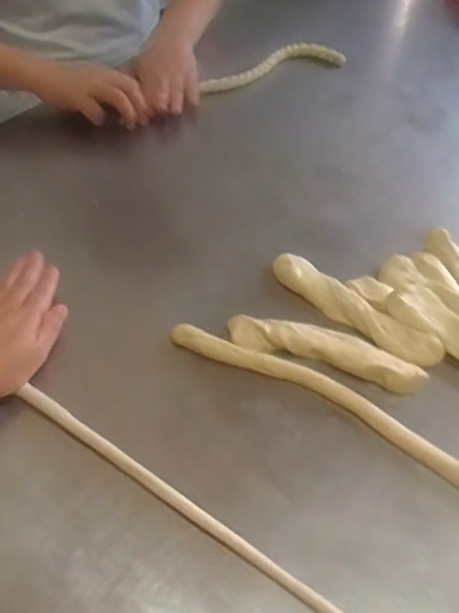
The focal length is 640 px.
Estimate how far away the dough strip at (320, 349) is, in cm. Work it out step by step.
Endpoints: (229, 320), (426, 380)
Actual size ≈ 19.1 cm
Apparent size = √((426 − 229)² + (380 − 320)²) = 206 px
Distance = focal length × actual size / apparent size = 640 × 19.1 / 206 = 59.3 cm
